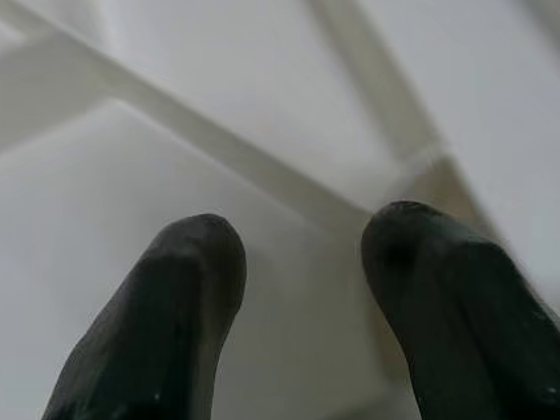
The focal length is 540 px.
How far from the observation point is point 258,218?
0.391ft

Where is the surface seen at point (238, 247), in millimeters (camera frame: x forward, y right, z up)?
(93, -7, -6)

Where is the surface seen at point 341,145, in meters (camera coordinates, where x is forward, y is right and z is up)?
(0.120, 0.014, 0.014)

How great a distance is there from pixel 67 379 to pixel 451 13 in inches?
4.50

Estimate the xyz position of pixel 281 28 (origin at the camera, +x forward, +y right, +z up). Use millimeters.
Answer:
(135, 1, 46)

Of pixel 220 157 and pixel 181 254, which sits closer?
pixel 181 254

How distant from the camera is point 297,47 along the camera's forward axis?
5.21 inches

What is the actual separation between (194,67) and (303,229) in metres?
0.051

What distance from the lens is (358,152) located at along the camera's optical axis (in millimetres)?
119

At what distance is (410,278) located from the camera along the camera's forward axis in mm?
82

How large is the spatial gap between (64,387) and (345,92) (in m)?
0.088

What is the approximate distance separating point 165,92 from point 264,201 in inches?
1.47

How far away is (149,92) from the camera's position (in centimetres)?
13.3

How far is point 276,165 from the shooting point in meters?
0.121

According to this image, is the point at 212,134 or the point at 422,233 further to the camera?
the point at 212,134

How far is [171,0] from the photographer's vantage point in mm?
143

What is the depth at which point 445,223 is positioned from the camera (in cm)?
8.6

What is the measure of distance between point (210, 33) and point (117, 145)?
0.037 metres

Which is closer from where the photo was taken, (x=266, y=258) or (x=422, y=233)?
(x=422, y=233)

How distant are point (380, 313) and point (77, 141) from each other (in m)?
0.083

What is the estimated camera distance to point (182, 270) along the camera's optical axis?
7.4 centimetres
